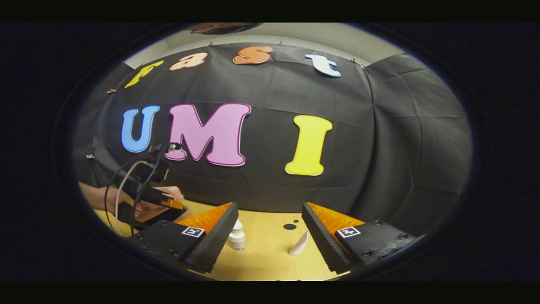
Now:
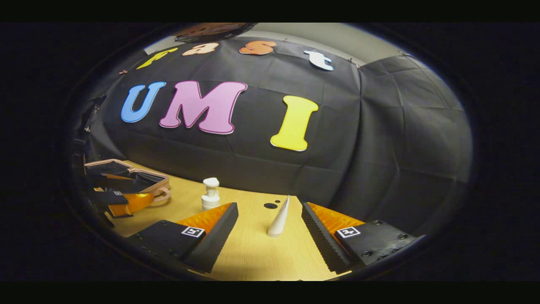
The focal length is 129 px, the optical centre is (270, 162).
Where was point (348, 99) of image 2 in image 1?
[361, 110]
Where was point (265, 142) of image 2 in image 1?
[280, 171]
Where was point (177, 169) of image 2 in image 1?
[192, 197]
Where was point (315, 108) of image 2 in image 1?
[329, 126]
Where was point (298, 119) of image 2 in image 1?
[313, 142]
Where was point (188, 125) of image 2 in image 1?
[195, 157]
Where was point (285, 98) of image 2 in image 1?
[295, 118]
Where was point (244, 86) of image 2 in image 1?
[248, 108]
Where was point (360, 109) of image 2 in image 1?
[375, 120]
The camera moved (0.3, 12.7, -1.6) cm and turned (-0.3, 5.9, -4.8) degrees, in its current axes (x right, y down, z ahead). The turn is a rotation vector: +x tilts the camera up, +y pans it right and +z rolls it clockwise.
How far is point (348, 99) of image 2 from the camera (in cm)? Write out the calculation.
In image 1: (361, 110)
Lens distortion: too large to triangulate
Depth by eye ≈ 50.6 cm
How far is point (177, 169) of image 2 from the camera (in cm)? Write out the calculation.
In image 1: (192, 197)
Lens distortion: too large to triangulate
Depth by eye ≈ 50.9 cm
